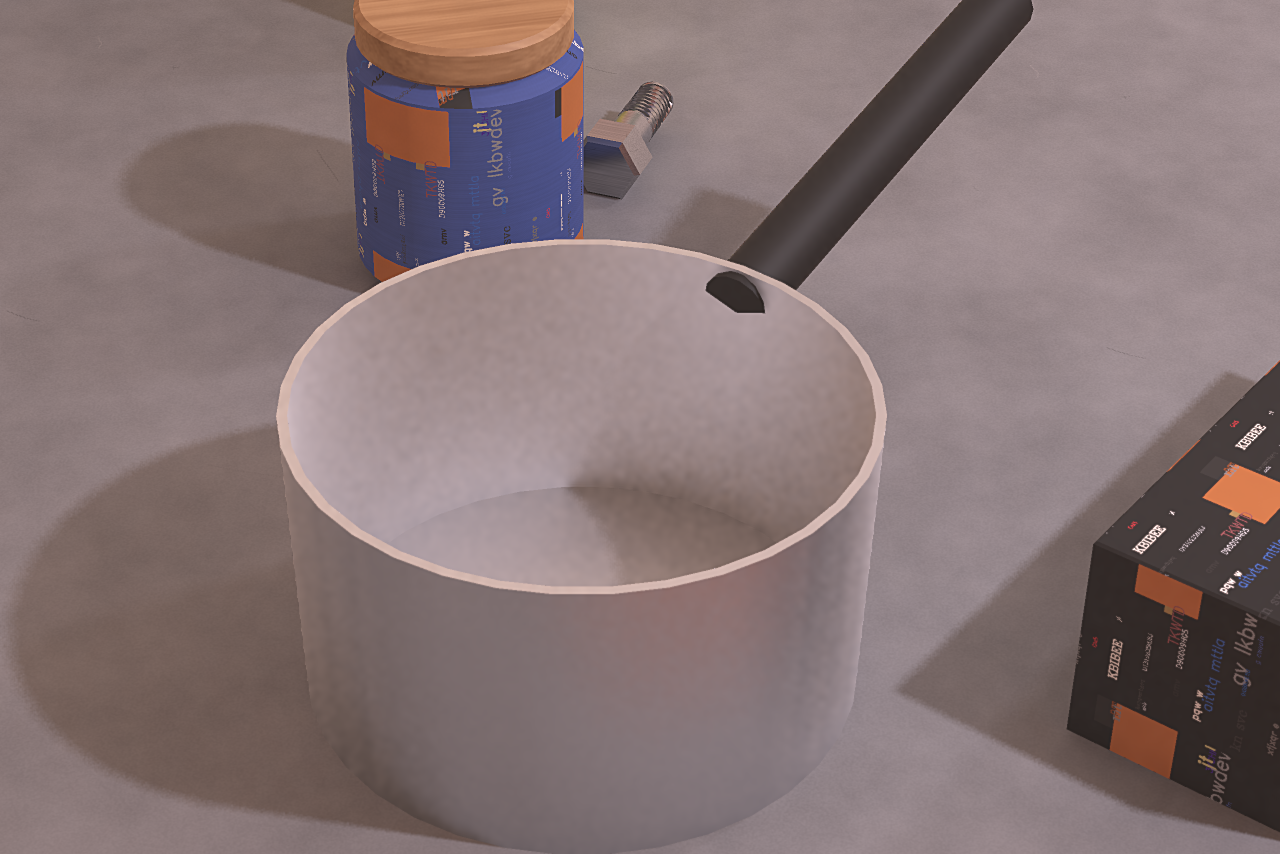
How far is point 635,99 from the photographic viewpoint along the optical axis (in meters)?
1.034

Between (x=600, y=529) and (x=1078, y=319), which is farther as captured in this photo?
(x=1078, y=319)

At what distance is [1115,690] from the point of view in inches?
29.51

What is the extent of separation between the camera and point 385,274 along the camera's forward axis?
3.100 ft

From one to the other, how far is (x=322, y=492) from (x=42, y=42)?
15.77 inches

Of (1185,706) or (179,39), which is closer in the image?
(1185,706)

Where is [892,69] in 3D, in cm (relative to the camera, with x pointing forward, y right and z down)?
(109.5, 10.5, -14.8)

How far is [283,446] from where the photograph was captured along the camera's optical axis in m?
0.719

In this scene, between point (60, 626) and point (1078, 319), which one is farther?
point (1078, 319)

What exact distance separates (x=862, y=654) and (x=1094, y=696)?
7.5cm

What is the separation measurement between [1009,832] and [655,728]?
11.0 cm

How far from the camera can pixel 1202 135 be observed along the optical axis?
105.4cm

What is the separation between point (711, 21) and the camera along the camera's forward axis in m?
1.128

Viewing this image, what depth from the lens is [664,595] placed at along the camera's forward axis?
2.209 ft

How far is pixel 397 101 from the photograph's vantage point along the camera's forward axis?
897 mm

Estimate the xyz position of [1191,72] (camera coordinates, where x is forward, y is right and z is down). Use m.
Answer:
(1.096, 0.229, -0.147)

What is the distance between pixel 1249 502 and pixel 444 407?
0.810 ft
